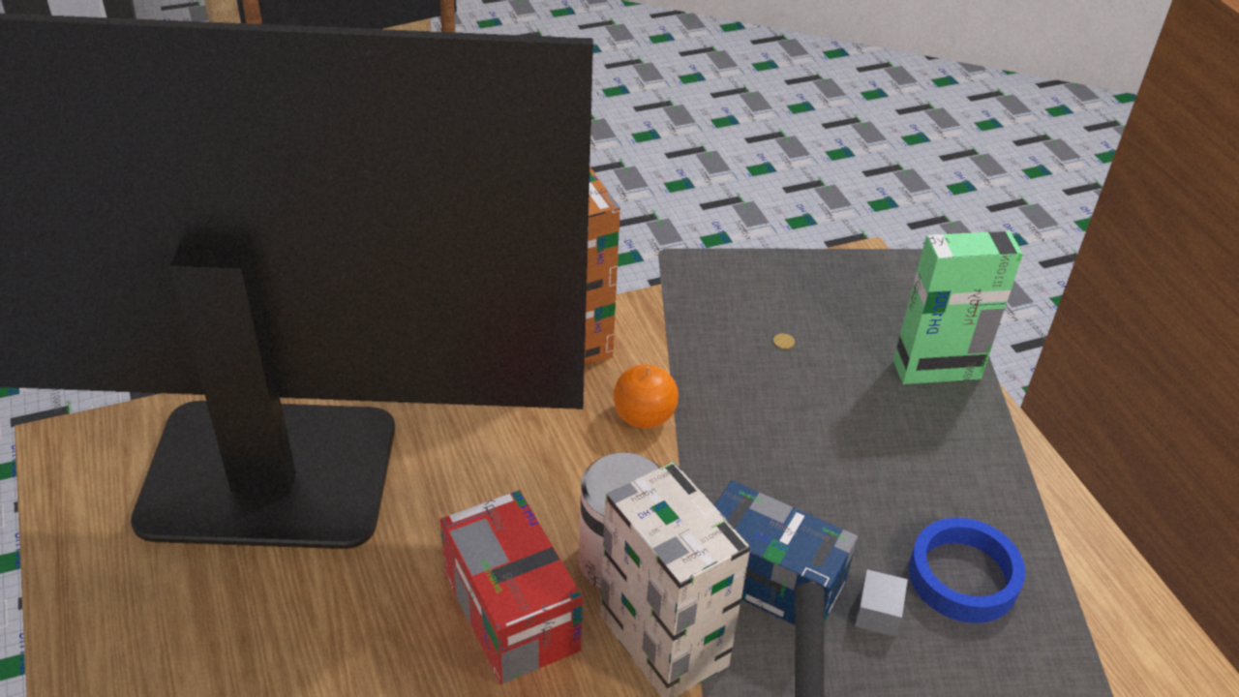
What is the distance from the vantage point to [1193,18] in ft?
4.569

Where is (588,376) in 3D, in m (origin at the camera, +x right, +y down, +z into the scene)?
(-0.032, 0.028, 1.299)

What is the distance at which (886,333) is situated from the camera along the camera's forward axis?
1363 millimetres

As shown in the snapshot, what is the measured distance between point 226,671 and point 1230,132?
45.78 inches

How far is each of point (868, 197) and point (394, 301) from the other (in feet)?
7.393

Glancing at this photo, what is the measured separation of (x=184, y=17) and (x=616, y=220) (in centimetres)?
283.9

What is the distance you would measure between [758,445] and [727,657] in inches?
10.10

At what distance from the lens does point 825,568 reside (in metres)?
1.046

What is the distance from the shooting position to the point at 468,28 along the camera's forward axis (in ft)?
11.899

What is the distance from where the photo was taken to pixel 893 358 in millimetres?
1330

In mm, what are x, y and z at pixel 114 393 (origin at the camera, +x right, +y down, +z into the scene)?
(-1015, 91, 2534)

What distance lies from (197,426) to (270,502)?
0.417 ft

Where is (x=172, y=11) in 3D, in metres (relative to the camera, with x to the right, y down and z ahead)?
(-1.288, -0.973, 3.634)

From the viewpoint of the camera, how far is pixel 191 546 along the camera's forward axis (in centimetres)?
112.4

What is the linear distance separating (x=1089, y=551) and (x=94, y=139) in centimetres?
91.6

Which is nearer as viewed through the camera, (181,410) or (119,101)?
(119,101)

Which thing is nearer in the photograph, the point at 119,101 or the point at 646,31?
the point at 119,101

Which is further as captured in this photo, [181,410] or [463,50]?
[181,410]

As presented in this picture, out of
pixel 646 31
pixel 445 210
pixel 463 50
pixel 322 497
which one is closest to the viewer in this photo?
pixel 463 50

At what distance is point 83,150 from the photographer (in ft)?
3.054

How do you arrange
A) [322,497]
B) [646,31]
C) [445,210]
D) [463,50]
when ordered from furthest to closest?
[646,31] → [322,497] → [445,210] → [463,50]

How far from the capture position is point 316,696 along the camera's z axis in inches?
40.20

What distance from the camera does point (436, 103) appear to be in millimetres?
898
